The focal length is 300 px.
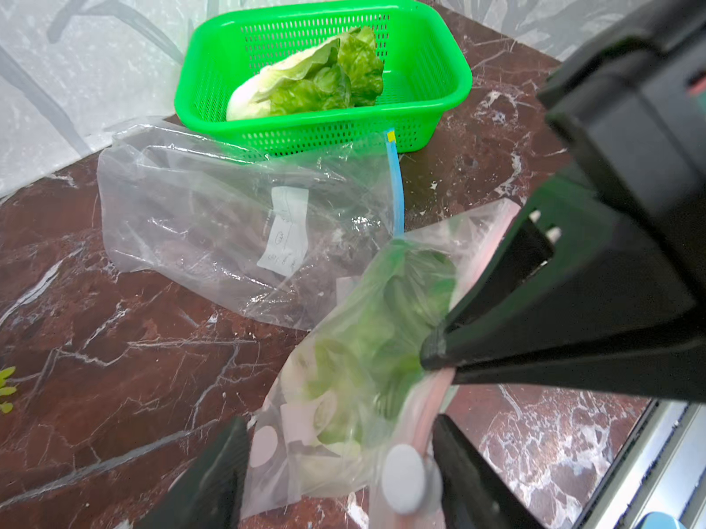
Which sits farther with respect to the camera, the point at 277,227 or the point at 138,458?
the point at 277,227

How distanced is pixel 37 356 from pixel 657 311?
47.6 cm

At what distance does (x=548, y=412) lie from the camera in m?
0.289

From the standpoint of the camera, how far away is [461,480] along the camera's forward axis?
0.222 ft

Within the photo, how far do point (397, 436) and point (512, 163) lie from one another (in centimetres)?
45.8

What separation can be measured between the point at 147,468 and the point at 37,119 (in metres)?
0.486

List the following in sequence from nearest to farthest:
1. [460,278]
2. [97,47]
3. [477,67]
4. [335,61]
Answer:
[460,278] → [335,61] → [97,47] → [477,67]

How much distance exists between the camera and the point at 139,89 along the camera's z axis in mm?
474

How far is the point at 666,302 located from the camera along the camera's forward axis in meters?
0.062

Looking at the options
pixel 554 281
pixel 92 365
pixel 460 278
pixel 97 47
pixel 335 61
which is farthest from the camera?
pixel 97 47

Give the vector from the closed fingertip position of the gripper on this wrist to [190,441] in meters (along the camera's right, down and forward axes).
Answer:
(-0.149, 0.105, 0.177)

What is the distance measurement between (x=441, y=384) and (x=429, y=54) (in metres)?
0.497

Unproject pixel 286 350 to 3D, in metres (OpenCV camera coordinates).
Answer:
(-0.071, 0.085, 0.312)

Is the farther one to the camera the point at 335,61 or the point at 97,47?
the point at 97,47

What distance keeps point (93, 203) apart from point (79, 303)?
0.151 metres

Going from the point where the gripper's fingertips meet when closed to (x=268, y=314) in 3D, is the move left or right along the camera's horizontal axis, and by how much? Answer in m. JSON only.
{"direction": "left", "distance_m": 0.091}

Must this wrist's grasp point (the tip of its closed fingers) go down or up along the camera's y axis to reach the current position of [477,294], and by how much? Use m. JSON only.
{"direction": "up", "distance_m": 0.039}

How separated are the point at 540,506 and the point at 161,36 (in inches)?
28.61

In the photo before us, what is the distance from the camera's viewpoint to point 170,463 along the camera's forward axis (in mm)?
264

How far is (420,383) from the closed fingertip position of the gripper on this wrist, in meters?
0.032

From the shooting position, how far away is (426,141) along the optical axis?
43.6 centimetres

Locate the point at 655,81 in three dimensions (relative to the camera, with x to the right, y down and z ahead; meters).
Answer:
(0.051, -0.029, 0.052)

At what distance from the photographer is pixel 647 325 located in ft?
0.218

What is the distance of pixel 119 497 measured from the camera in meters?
0.251

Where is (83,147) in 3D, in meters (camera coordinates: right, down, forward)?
(-0.444, -0.180, 0.469)

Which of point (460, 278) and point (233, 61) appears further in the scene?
point (233, 61)

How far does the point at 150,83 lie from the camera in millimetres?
479
